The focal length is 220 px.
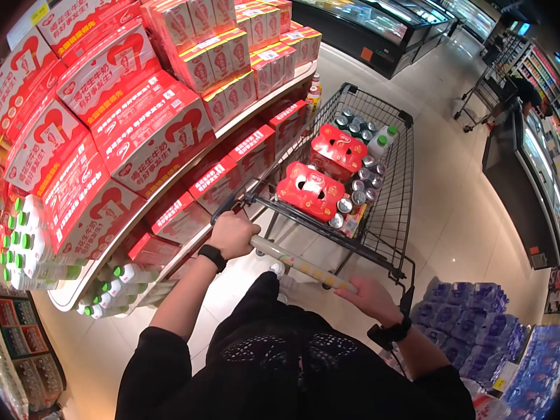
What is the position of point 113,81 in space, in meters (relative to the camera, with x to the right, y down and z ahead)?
(-0.437, -0.349, 0.364)

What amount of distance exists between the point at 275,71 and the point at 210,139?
294 mm

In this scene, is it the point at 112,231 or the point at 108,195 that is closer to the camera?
the point at 108,195

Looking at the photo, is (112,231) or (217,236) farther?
(112,231)

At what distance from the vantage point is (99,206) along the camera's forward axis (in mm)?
382

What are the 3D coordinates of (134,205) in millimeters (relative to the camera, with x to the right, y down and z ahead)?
(-405, -18, 505)

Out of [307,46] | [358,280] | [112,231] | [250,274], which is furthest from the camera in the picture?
[250,274]

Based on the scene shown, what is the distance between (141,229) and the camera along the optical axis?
2.087 ft

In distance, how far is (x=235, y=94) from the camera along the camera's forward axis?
1.765ft

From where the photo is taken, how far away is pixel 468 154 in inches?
79.94

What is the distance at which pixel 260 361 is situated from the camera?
0.682 ft

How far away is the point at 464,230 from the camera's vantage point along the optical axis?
1.80 m

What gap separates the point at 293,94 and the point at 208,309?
4.557ft

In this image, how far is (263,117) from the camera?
2.513ft

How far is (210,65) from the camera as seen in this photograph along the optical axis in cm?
40.5

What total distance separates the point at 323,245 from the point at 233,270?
0.65 m

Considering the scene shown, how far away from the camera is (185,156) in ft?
1.77

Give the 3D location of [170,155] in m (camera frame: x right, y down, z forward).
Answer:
(-0.280, -0.144, 0.490)

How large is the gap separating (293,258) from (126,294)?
789 mm

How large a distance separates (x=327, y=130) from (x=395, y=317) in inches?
26.07

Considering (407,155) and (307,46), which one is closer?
(307,46)

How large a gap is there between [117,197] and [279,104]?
66.9 cm

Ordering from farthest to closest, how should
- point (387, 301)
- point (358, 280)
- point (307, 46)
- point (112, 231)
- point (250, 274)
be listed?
1. point (250, 274)
2. point (307, 46)
3. point (112, 231)
4. point (358, 280)
5. point (387, 301)
